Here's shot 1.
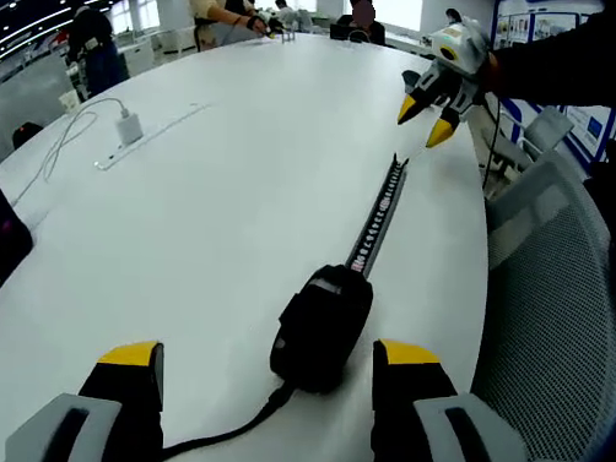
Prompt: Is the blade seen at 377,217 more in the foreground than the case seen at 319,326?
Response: no

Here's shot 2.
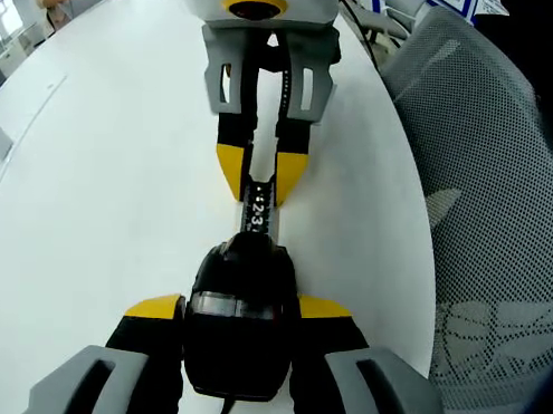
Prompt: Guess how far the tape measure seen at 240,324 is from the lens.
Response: 7.9 centimeters

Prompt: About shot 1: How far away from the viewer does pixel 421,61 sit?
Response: 118.6 centimeters

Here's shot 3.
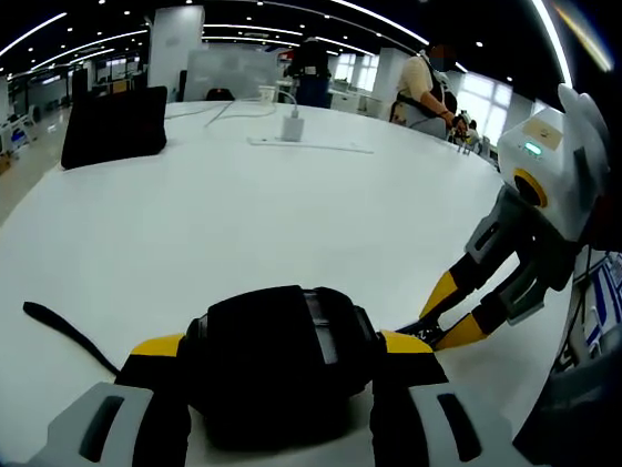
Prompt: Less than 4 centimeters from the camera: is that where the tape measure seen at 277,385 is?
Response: no

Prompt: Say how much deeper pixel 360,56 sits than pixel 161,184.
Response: 464.8 centimeters

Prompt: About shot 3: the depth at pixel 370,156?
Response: 52.1 centimeters

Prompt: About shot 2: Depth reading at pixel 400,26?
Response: 114.5 centimeters

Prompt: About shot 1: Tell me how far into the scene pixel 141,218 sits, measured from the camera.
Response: 27.3 centimeters

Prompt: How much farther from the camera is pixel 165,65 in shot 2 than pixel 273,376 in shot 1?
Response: 9.6 centimeters

